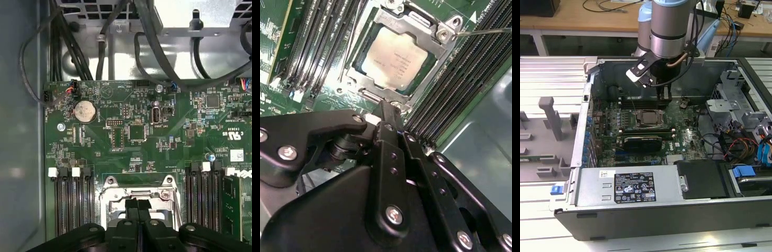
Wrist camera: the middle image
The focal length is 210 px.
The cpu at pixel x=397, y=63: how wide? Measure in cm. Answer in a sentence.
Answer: It's about 4.5 centimeters across.
